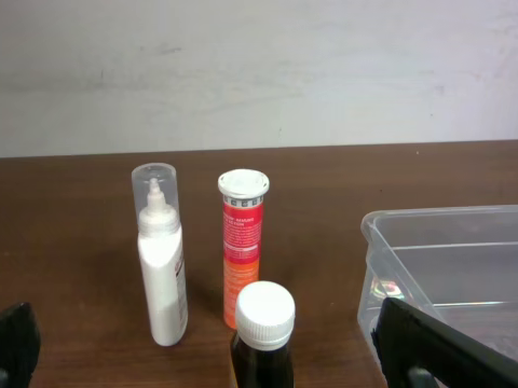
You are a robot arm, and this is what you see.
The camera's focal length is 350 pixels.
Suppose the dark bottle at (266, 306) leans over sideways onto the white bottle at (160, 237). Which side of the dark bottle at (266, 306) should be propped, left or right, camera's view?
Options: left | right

left

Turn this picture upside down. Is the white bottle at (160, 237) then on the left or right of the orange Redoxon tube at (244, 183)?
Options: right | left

right

